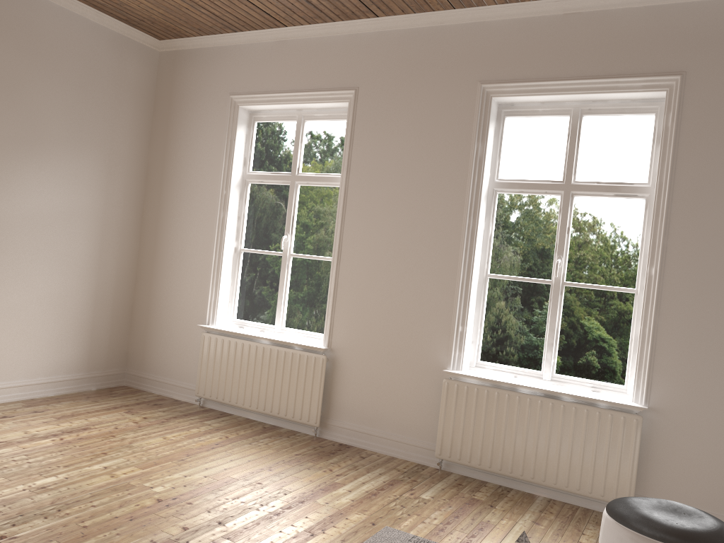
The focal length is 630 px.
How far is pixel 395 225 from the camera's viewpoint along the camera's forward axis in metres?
4.46

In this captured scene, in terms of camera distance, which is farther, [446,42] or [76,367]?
[76,367]

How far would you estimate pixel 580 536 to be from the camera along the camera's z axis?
331cm

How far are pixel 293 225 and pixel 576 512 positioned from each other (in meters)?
2.92

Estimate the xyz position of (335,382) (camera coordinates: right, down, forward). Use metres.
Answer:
(-0.20, 0.82, 4.64)

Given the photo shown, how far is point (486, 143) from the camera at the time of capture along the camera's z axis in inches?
166

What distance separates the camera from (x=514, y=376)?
4.19m

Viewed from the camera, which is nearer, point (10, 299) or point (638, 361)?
point (638, 361)

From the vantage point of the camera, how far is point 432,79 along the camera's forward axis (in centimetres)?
438

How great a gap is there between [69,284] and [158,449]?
6.05 feet

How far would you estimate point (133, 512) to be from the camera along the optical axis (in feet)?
9.89

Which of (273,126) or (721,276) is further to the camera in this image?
(273,126)

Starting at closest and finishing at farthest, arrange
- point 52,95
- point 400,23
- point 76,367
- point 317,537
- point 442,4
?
1. point 317,537
2. point 442,4
3. point 400,23
4. point 52,95
5. point 76,367

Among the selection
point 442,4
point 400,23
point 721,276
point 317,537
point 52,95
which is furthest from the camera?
point 52,95

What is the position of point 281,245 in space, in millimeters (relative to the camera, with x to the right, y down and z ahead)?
(-647, -208, 5053)

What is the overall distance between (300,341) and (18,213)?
2295 millimetres

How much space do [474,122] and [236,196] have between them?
84.9 inches

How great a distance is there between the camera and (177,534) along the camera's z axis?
2.84 meters

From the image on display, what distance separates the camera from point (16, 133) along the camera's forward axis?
4572 millimetres

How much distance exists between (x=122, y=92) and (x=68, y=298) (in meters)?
1.79

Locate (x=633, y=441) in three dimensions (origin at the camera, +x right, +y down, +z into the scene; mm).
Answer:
(1556, 976, 3597)

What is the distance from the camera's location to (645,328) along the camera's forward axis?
3688mm

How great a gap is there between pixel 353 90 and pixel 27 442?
322cm
